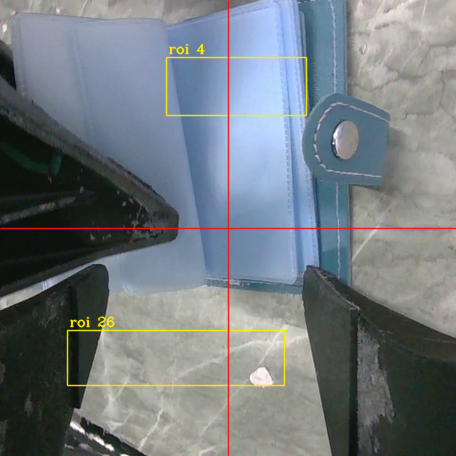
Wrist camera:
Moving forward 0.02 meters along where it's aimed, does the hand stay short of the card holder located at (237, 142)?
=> yes
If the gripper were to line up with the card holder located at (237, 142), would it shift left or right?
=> right
